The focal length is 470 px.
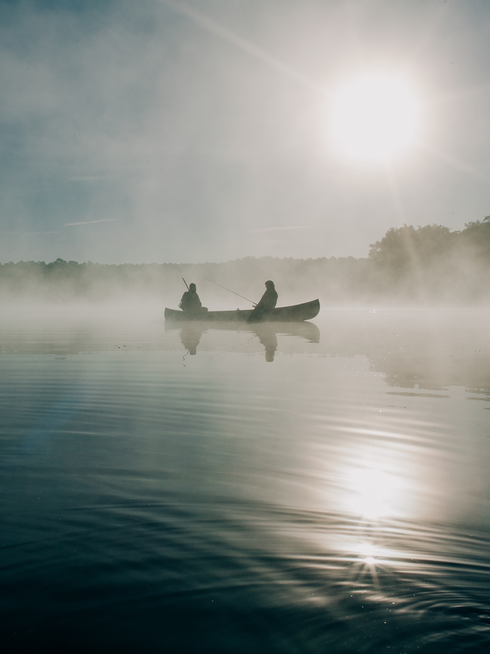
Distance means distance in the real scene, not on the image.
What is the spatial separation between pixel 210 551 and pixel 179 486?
95cm

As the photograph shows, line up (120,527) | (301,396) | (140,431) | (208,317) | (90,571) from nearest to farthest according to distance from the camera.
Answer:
(90,571) < (120,527) < (140,431) < (301,396) < (208,317)

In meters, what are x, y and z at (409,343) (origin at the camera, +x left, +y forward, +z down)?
(-5.25, 14.92, 0.54)

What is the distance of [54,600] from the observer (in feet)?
6.93

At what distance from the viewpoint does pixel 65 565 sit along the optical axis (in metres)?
2.37

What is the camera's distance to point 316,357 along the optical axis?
11.7 meters

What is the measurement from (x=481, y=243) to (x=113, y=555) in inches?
2556

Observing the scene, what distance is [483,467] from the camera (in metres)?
3.93

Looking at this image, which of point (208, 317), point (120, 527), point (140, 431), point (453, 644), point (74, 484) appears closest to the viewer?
point (453, 644)

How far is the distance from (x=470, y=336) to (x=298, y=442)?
14970 mm

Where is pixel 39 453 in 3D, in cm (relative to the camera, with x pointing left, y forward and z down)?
(185, 421, 114)

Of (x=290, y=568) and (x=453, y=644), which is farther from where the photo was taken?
(x=290, y=568)

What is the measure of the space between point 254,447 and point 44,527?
2.13m

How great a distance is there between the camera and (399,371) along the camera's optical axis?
374 inches

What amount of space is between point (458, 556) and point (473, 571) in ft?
0.47

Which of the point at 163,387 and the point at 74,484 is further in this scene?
the point at 163,387

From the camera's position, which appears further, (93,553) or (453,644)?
(93,553)

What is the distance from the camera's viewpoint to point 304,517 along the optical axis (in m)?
2.97

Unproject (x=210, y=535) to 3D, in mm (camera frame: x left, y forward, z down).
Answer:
(198, 2705, 1202)

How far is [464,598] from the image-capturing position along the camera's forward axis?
2.17 meters

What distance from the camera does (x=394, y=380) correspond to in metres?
8.46

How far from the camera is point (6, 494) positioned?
3227mm

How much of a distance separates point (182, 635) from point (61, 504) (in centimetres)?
150
